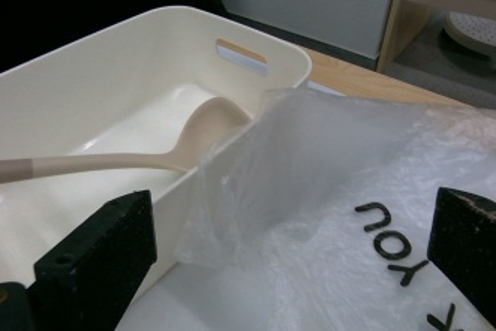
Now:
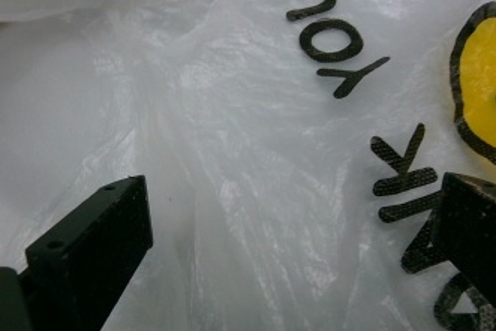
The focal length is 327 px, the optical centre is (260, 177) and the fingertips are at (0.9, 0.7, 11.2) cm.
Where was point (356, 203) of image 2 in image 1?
out of view
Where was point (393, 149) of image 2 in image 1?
[439, 320]
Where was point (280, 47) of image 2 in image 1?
[363, 249]
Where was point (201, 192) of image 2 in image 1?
out of view
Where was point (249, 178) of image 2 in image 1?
out of view
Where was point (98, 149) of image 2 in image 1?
[274, 313]
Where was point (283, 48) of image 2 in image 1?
[365, 250]
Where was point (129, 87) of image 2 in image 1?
[284, 275]
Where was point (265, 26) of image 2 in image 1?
[353, 235]
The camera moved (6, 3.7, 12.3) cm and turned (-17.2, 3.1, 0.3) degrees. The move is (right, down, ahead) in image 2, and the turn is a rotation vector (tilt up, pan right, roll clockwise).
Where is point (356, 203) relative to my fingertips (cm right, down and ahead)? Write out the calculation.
In image 1: out of view, so can't triangulate
Depth by eye: about 11.6 cm
Right of the camera = (x - centre x) * depth / focal length = (356 - 260) * 11.6 / 327 = 3.4 cm
Down from the camera = (y - centre y) * depth / focal length = (203 - 177) * 11.6 / 327 = 0.9 cm
From the fingertips = (right, down, depth) - fingertips = (3.4, 0.9, 11.6) - (0.9, 0.7, 11.2) = (2.5, 0.2, 0.4) cm
If I closed now, would that point be between the fingertips? maybe
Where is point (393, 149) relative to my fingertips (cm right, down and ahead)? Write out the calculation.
In image 1: (439, 320)
Lens distortion: too large to triangulate
Depth by eye: about 12.4 cm
Right of the camera = (x - centre x) * depth / focal length = (393 - 260) * 12.4 / 327 = 5.0 cm
Down from the camera = (y - centre y) * depth / focal length = (149 - 177) * 12.4 / 327 = -1.1 cm
From the fingertips = (right, down, depth) - fingertips = (5.0, -1.1, 12.4) - (0.9, 0.7, 11.2) = (4.1, -1.8, 1.2) cm
If I closed now, would that point be between the fingertips? no
